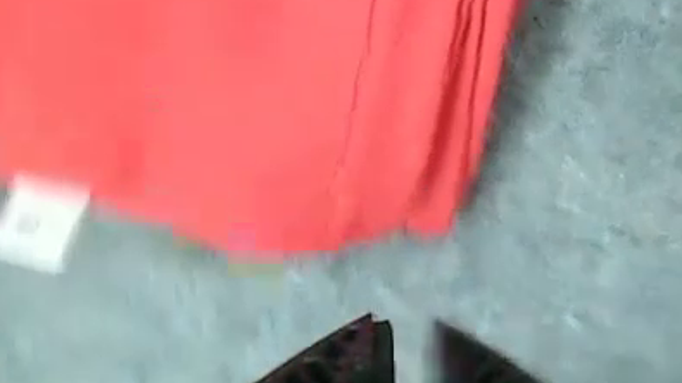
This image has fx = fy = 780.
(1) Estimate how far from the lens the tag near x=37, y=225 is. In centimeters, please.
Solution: 20 centimeters
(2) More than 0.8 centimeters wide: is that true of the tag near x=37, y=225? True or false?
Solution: true
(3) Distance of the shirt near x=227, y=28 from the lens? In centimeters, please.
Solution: 18 centimeters
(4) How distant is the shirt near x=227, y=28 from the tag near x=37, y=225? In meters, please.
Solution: 0.07 meters
